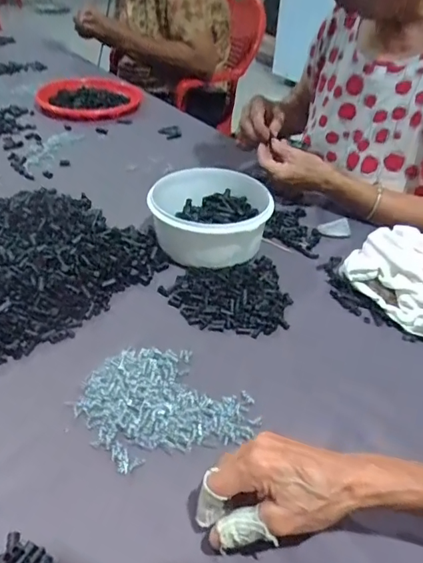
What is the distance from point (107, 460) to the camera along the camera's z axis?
1.382 feet

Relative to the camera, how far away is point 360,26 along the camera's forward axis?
73.9 centimetres

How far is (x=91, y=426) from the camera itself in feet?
1.462

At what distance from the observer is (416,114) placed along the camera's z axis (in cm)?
70.5

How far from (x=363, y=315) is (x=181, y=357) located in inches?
9.00

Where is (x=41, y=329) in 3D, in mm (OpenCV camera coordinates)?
(-185, 52, 529)

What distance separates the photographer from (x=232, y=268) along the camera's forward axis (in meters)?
0.637

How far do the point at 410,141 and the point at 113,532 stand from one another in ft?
2.120

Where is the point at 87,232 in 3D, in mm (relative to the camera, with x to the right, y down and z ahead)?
(-159, -63, 625)

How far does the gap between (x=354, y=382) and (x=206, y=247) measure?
0.795 ft

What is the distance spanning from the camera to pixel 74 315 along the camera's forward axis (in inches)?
21.88

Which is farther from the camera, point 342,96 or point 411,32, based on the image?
point 342,96

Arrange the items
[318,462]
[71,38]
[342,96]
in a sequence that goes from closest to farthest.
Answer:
[318,462] < [342,96] < [71,38]

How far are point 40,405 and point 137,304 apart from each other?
6.62 inches

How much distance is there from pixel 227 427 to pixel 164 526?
10.4 centimetres

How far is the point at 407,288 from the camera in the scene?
576 millimetres

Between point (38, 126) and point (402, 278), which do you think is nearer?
point (402, 278)

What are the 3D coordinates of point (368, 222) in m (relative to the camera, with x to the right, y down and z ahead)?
(0.240, -0.090, 0.752)

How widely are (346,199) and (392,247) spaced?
170 millimetres

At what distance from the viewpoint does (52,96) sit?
1.071 metres

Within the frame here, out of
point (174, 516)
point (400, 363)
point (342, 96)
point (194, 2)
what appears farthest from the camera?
point (194, 2)

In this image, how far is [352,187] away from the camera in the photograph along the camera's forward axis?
2.418ft

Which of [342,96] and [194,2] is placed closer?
[342,96]
